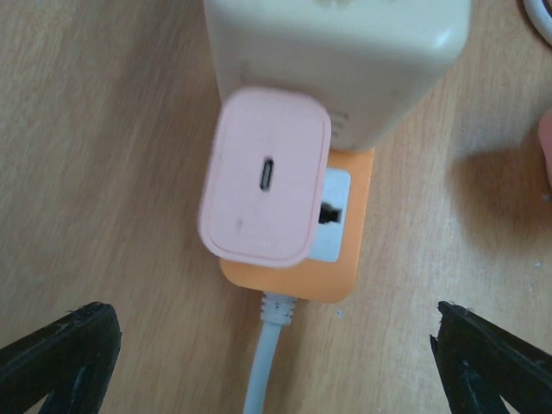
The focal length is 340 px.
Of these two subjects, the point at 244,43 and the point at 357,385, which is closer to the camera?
the point at 244,43

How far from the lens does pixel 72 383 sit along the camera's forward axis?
73 millimetres

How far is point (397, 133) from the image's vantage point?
0.172 meters

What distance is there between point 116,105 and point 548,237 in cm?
22.5

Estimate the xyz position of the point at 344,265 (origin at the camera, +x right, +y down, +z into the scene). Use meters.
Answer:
(0.025, 0.021, 0.118)

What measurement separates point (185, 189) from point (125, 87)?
64 millimetres

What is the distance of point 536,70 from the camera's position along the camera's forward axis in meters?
0.180

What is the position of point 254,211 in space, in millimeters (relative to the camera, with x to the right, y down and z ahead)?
(-5, 2, 81)

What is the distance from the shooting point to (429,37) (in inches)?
2.61

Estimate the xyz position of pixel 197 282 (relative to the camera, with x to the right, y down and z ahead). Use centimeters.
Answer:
(-3.5, 3.6, 15.6)

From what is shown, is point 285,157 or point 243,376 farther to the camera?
point 243,376

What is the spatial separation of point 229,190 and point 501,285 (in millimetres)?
147

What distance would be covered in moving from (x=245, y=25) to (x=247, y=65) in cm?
1.2

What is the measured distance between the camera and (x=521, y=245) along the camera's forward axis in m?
0.162

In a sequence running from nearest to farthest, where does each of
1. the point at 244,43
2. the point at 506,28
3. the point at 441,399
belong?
the point at 244,43
the point at 441,399
the point at 506,28

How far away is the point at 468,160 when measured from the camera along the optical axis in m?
0.170

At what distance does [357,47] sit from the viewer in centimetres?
6.8

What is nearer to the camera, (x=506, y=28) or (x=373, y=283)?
(x=373, y=283)

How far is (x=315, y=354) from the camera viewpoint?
0.151m

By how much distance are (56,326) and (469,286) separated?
16.4cm

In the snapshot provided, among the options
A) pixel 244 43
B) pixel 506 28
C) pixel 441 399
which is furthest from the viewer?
pixel 506 28

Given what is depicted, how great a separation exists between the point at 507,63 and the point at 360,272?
0.140m

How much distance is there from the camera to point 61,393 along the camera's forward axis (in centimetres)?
7.2
